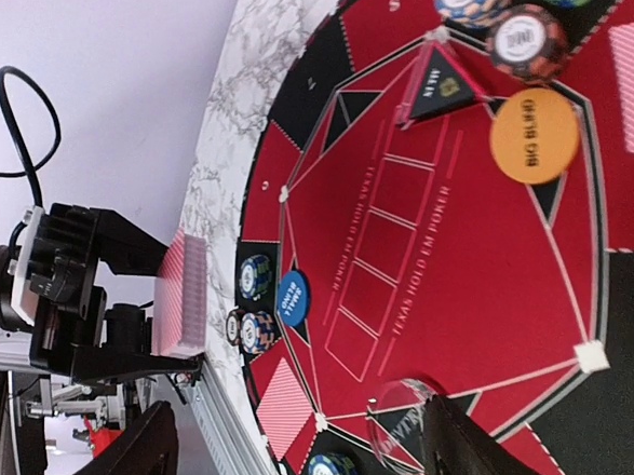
Question: For an arm entering from the right edge of the camera's view, which of the orange button near x=535, y=135 or the deck is first in line?
Answer: the orange button

Question: If a laser dot intended for the blue button near x=293, y=298 fell on the deck, would the dot be off to the left or right of where it should be?
Answer: left

Question: If the box drawn around the blue button near x=293, y=298 is expanded until it covers the orange button near x=535, y=135 too, which vertical edge of the box stays where it was, the right or left one?
Answer: left

Question: A scan reads the image's pixels row by row starting from the top. Which does it reach first, the deck or the orange button near x=535, y=135?
Answer: the orange button

